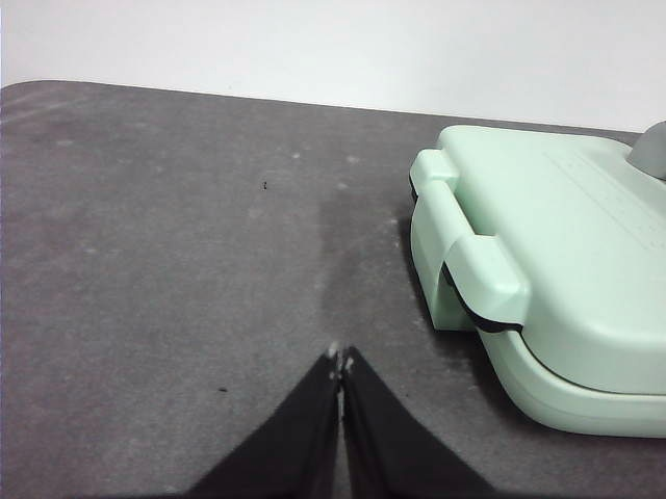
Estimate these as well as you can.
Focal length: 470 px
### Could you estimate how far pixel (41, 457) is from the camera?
Roughly 20.8 centimetres from the viewpoint.

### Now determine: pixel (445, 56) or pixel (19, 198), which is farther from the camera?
Probably pixel (445, 56).

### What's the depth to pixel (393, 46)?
Maybe 65.6 centimetres.

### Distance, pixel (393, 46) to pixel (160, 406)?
roughly 57.7 centimetres

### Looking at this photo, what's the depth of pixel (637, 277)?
22.3 centimetres, roughly.

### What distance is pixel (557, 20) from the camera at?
That's 65.1 centimetres.

